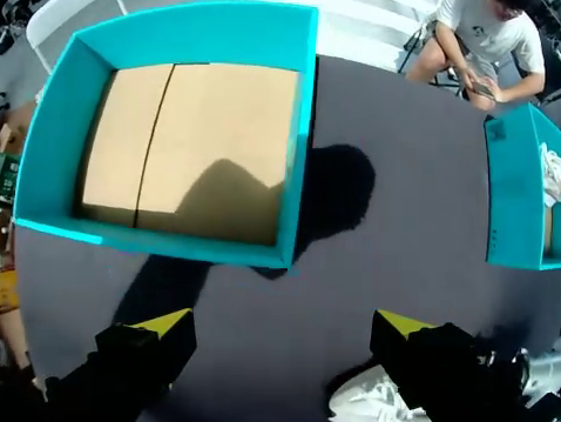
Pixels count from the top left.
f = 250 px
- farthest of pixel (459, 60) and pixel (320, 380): pixel (459, 60)
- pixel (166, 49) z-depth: 30 centimeters
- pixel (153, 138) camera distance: 33 centimeters
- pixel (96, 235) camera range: 19 centimeters
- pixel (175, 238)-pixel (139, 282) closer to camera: pixel (175, 238)
